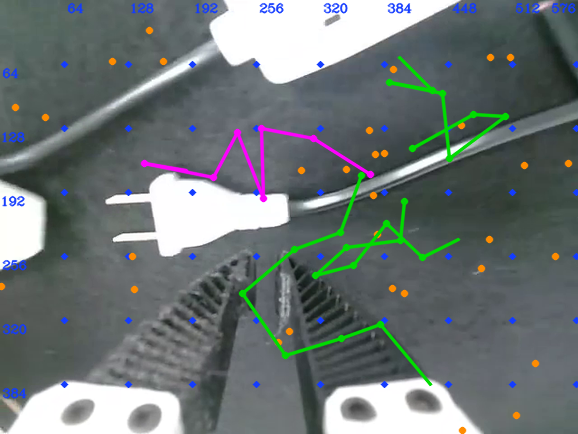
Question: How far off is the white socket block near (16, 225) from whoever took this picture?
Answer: ~136 mm.

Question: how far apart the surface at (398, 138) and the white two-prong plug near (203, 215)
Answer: ~64 mm.

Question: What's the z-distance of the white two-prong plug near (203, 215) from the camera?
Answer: ~131 mm.

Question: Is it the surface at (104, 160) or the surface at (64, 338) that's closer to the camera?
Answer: The surface at (104, 160).

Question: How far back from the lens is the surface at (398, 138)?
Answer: ~121 mm.

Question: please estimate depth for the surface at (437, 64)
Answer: ~110 mm.

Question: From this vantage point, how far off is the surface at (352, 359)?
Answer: ~88 mm.

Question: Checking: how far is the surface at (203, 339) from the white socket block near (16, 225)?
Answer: ~85 mm.

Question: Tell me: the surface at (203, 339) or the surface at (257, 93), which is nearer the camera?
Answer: The surface at (203, 339).

